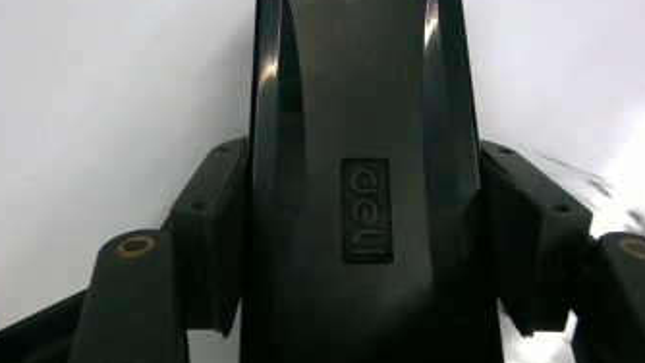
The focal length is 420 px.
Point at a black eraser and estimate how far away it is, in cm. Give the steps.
Pixel: (362, 151)
Opposite edges: (252, 164), (477, 164)
Size in the image = 477 - 252 = 225 px
True size ≈ 4.3 cm
Depth = focal length * true size / size in the image = 420 * 4.3 / 225 = 8.0 cm
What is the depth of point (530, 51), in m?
0.126
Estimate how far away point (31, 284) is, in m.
0.122
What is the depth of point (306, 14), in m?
0.089
